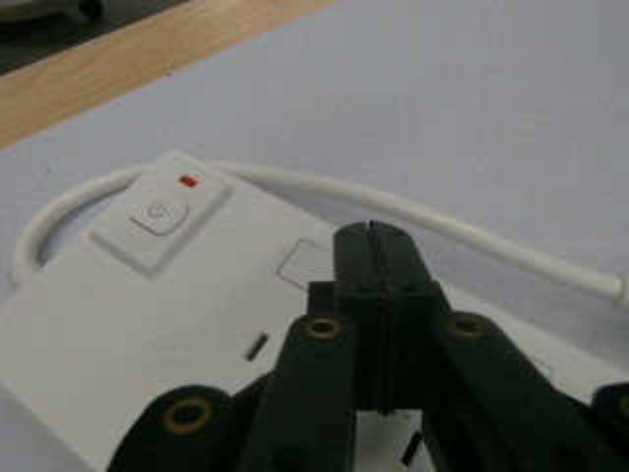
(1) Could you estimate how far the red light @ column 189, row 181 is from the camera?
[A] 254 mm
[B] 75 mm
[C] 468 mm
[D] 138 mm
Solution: D
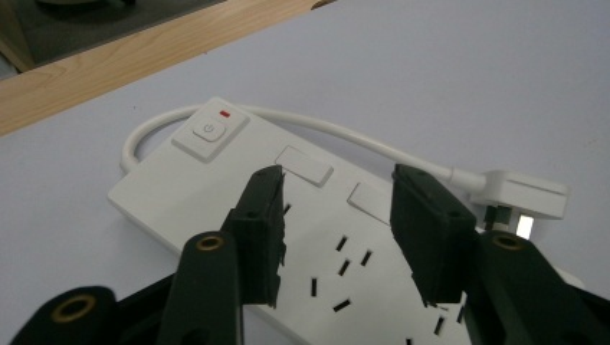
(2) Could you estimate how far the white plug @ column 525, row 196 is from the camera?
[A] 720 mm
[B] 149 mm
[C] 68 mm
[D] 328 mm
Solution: B
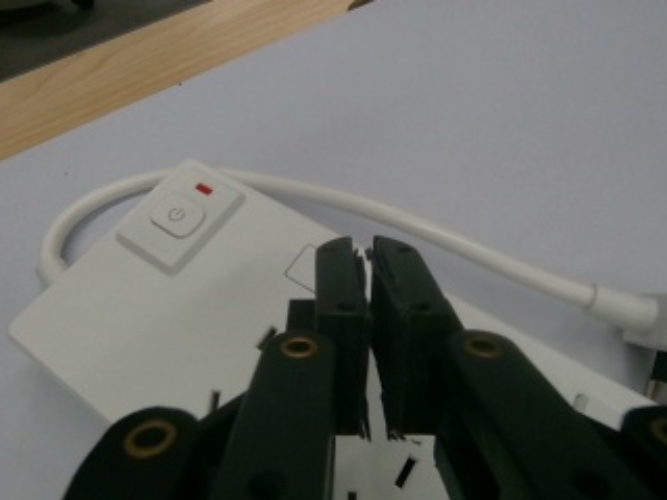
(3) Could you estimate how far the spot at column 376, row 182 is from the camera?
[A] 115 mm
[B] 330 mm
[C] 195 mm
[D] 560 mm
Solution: C
